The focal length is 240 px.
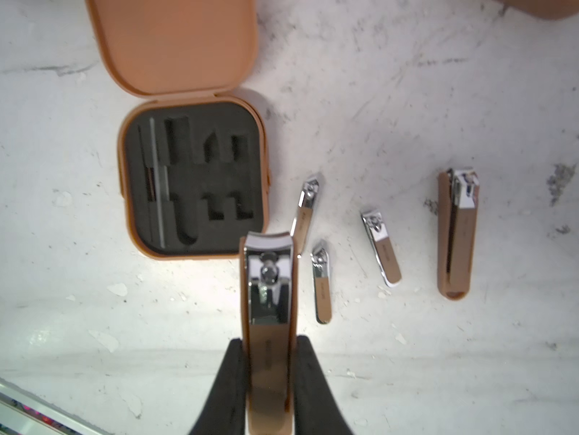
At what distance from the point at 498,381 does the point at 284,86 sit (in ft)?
0.866

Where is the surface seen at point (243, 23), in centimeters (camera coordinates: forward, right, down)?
(15.2, -3.0, -11.6)

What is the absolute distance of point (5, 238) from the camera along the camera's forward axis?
19.3cm

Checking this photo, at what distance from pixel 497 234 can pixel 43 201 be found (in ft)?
1.183

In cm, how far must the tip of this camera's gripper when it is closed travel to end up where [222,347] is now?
12.8

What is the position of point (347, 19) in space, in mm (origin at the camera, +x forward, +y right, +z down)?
(175, 40, -131)

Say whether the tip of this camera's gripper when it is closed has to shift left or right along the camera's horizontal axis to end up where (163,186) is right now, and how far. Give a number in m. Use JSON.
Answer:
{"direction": "left", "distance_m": 0.087}

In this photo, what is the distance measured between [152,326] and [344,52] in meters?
0.253

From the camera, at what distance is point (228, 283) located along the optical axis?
0.645ft

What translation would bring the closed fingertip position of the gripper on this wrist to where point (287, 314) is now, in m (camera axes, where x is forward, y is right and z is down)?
(-0.016, 0.008, -0.020)

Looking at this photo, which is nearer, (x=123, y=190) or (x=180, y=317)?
(x=123, y=190)

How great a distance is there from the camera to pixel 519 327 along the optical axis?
0.653ft

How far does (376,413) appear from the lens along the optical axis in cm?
20.7

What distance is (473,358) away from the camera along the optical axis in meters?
0.202

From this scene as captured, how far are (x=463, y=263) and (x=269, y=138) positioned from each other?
6.33 inches

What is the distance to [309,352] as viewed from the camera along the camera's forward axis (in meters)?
0.085

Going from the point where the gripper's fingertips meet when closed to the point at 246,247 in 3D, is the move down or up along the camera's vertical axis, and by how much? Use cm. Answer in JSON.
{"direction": "up", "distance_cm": 4.0}

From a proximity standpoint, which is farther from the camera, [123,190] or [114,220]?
[114,220]

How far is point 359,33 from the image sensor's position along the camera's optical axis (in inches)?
6.94

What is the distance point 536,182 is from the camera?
18.7cm

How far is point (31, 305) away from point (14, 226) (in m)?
0.067

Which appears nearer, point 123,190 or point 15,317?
point 123,190

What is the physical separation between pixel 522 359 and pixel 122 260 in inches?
12.65

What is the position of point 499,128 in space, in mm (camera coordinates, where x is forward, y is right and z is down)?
(183, 145, -58)

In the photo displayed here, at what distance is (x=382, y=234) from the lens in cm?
18.1
